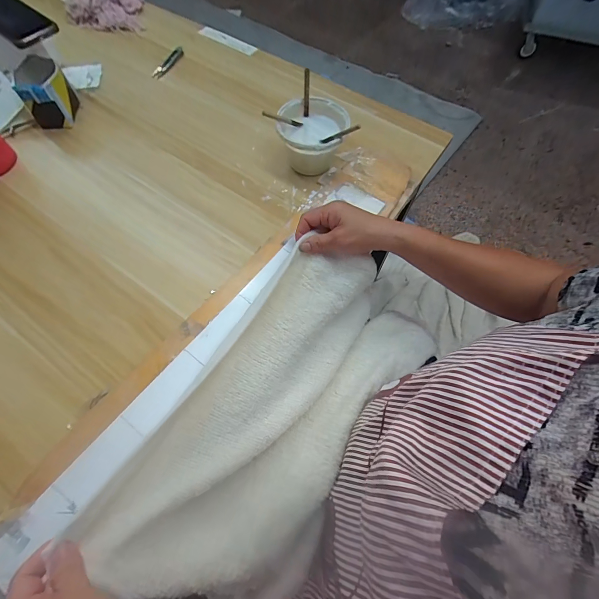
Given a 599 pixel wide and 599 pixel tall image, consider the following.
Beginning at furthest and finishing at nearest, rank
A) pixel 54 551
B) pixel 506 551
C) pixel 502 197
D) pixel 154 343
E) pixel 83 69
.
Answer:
pixel 502 197
pixel 83 69
pixel 154 343
pixel 54 551
pixel 506 551

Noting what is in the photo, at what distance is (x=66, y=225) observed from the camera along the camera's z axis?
0.49 m

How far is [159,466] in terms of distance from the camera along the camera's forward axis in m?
0.33

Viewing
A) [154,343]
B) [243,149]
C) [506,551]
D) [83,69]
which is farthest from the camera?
[83,69]

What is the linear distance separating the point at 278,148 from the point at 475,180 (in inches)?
50.78

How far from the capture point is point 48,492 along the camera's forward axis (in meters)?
0.34

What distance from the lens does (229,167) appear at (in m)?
0.55

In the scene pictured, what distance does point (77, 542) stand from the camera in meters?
0.28

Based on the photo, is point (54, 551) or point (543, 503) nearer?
point (543, 503)

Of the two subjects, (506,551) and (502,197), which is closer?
(506,551)

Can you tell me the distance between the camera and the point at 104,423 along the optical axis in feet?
1.22

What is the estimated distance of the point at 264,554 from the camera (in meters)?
0.32

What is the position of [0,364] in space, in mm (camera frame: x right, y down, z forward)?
(-369, 80, 403)

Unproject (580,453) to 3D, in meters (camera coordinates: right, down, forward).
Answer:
(0.148, 0.081, 0.172)

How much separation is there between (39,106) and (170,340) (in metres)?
0.47

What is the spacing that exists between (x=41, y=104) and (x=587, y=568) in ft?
2.63

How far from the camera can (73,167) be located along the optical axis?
21.09 inches

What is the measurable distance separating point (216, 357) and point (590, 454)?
34.4 cm

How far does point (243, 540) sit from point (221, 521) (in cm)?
2.8

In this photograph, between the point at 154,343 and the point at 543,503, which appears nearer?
the point at 543,503

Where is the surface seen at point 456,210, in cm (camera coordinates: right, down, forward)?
(68.3, -38.8, 142.2)

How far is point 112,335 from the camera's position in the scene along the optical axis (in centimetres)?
42.1

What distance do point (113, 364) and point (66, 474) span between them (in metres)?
0.12
